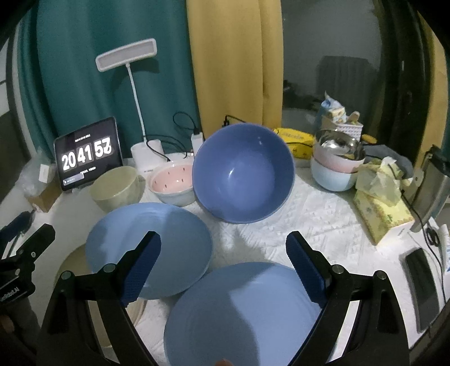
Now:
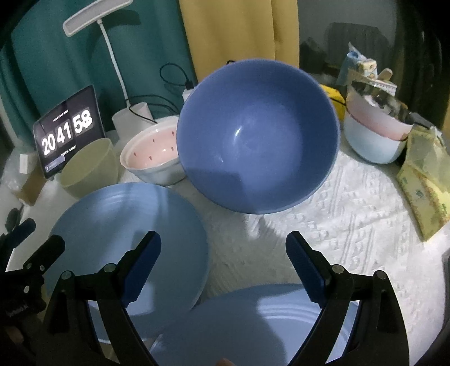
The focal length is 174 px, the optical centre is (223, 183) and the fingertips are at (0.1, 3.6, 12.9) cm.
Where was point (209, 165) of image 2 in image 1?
[212, 193]
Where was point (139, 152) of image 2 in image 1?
[158, 181]
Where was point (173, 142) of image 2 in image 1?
[185, 176]
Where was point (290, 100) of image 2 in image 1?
[267, 152]
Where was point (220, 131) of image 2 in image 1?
[220, 170]
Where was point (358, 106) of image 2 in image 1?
[319, 151]
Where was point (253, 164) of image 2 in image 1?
[241, 193]
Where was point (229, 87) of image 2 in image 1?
[228, 142]
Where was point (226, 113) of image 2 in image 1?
[225, 159]
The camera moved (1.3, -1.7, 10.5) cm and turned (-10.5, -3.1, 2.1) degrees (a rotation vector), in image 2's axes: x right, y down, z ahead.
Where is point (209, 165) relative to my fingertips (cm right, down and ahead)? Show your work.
In image 1: (212, 193)
Lens distortion: small
Without the rotation = (212, 193) rotated by (10.5, 3.1, -2.1) degrees = (221, 161)
Parallax in x = 221 - 209 = 12 px
Pixels from centre = 221 - 223 = -2 px
Depth = (focal length * move right - pixels from centre * move ahead) / parallax = (174 * 1.3 - (-2) * 10.5) / 12 = (226.2 - (-21)) / 12 = 247.2 / 12 = 20.6 cm
Right of the camera = (x - centre x) * depth / focal length = (209 - 223) * 20.6 / 174 = -1.7 cm
Down from the camera = (y - centre y) * depth / focal length = (165 - 183) * 20.6 / 174 = -2.1 cm
From the fingertips = (right, down, depth) - fingertips = (-1.7, -2.1, 20.6) - (0.1, 3.6, 12.9) = (-1.8, -5.7, 7.7) cm
If I closed now, would that point be between the fingertips? no
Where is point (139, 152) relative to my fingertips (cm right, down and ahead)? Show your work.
In image 1: (158, 181)
Lens distortion: too large to triangulate
Estimated depth ≈ 25.4 cm
Right of the camera ≈ -13.4 cm
Down from the camera ≈ -5.0 cm
From the fingertips = (right, down, depth) - fingertips = (-13.4, -5.0, 25.4) - (0.1, 3.6, 12.9) = (-13.5, -8.6, 12.5) cm
If I closed now, would that point be between the fingertips? no
